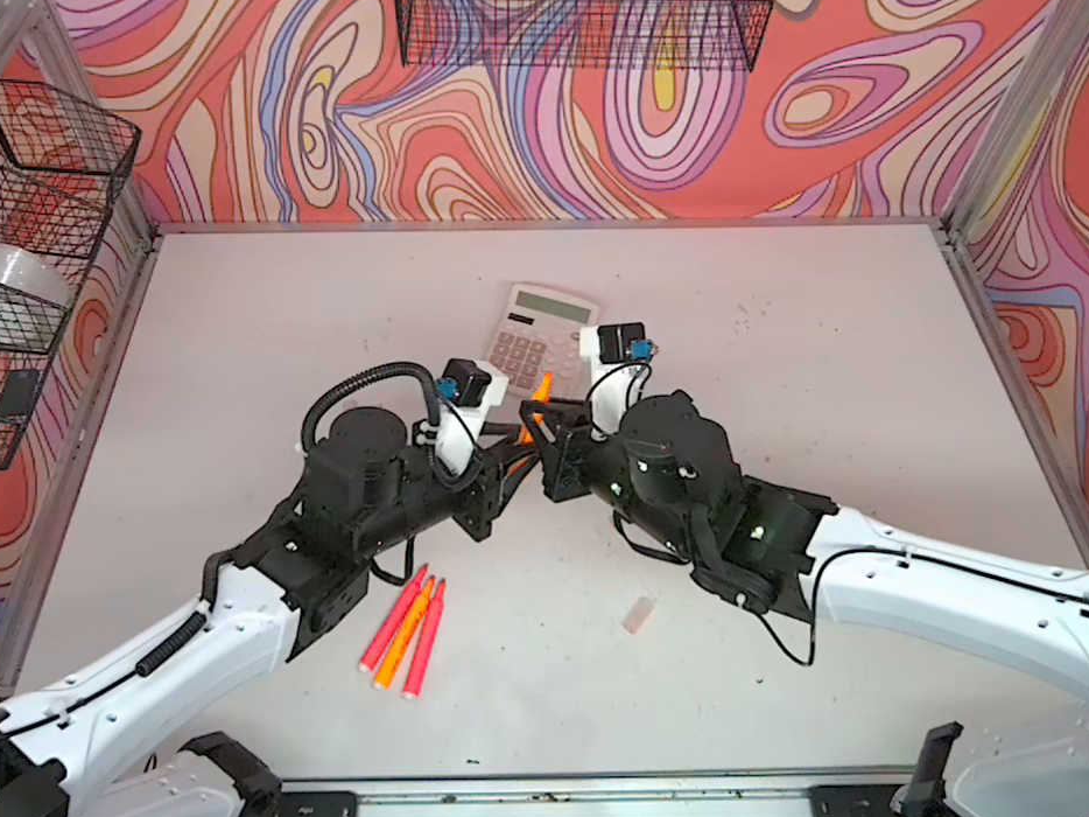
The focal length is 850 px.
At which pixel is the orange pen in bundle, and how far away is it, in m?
(416, 607), 0.869 m
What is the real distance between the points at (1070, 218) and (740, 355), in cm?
42.5
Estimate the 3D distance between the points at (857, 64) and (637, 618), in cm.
74.1
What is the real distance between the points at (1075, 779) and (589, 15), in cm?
87.3
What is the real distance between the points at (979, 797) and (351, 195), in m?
0.989
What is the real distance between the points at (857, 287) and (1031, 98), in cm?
32.2
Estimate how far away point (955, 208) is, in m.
1.271
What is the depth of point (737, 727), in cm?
81.1
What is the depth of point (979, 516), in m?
0.954
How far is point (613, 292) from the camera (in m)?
1.160
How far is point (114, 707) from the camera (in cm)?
46.3
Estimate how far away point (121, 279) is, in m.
1.222
